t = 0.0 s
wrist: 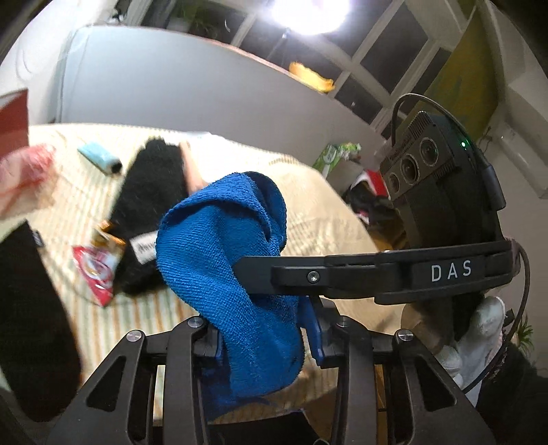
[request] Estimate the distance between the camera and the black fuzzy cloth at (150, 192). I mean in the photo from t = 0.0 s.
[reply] 16.2 centimeters
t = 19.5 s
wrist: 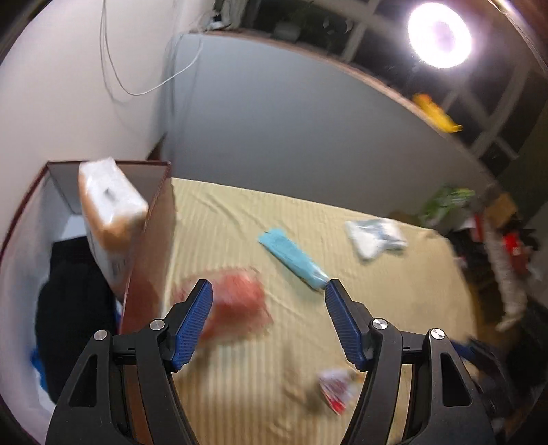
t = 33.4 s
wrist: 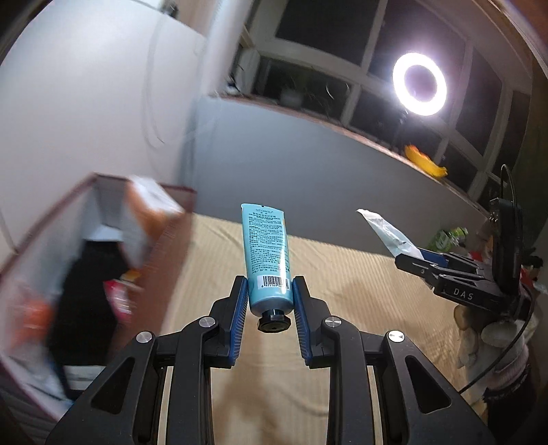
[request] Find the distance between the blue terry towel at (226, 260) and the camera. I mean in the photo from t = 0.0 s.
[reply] 8.9 centimeters
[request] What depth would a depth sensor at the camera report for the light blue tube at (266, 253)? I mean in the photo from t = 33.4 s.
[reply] 13.1 centimeters
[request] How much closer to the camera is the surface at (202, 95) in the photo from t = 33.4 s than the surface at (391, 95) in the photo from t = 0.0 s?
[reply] 88.7 centimeters
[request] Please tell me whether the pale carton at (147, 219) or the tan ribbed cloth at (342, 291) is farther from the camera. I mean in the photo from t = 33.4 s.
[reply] the tan ribbed cloth
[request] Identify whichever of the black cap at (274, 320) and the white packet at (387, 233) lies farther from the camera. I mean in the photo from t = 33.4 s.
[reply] the white packet
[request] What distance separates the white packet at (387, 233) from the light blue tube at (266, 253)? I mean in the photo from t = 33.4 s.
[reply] 18.1 centimeters
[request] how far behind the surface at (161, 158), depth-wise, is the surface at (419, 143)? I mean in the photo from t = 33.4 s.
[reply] 75.2 centimeters
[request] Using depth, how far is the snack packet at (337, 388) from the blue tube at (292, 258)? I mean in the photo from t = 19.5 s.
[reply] 17.3 centimeters
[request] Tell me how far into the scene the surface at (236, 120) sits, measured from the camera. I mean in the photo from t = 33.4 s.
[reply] 58.9 centimeters
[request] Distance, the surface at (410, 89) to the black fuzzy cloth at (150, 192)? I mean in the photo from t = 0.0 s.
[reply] 225.7 centimeters
